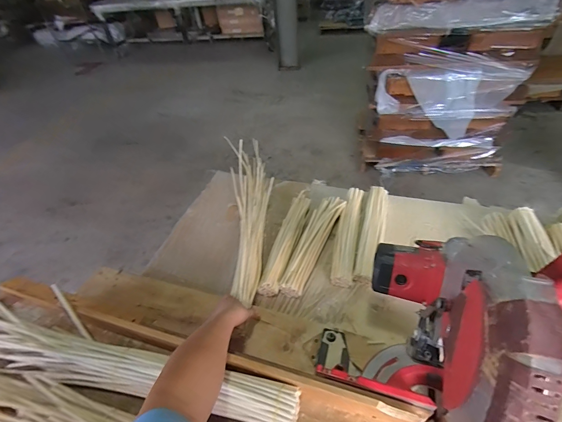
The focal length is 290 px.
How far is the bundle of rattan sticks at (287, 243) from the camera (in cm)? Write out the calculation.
Edges: (306, 189), (264, 296)
Real size ≈ 36.5 cm
Size in the image = √((306 − 264)² + (296 − 189)²) = 115 px
Depth = focal length × real size / size in the image = 290 × 36.5 / 115 = 92.0 cm
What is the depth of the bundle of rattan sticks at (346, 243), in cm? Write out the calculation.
Edges: (352, 187), (340, 286)
Real size ≈ 31.2 cm
Size in the image = √((352 − 340)² + (286 − 187)²) = 100 px
Depth = focal length × real size / size in the image = 290 × 31.2 / 100 = 90.5 cm
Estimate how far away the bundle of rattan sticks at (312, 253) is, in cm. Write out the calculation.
Edges: (335, 197), (286, 295)
Real size ≈ 34.4 cm
Size in the image = √((335 − 286)² + (295 − 197)²) = 110 px
Depth = focal length × real size / size in the image = 290 × 34.4 / 110 = 90.7 cm
